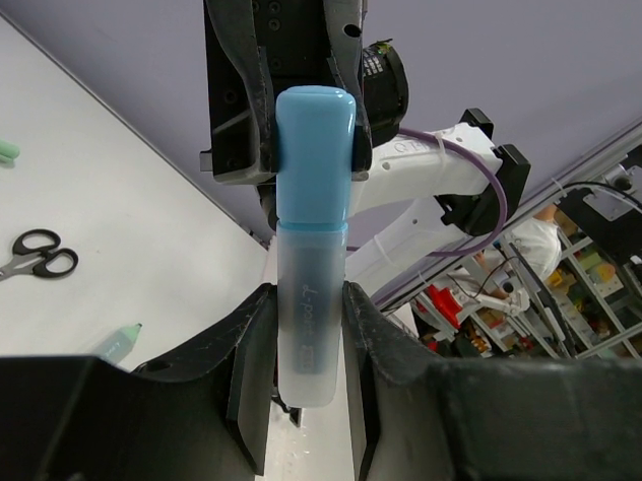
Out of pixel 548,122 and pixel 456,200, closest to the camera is pixel 456,200.
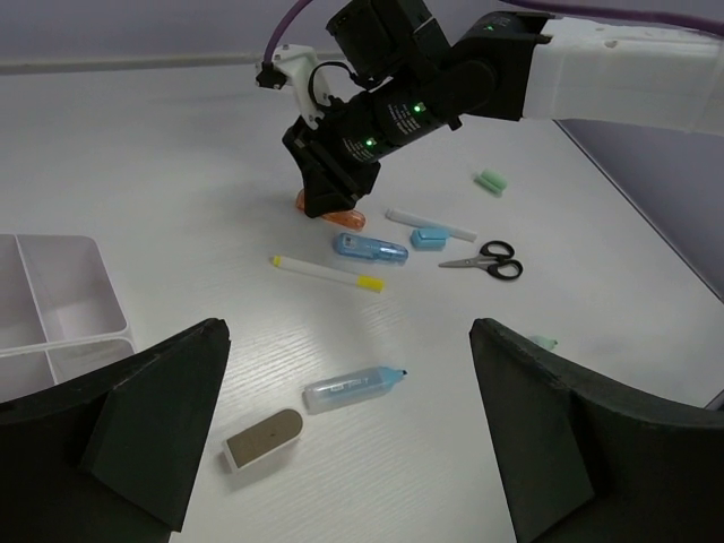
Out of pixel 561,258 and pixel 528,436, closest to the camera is pixel 528,436.
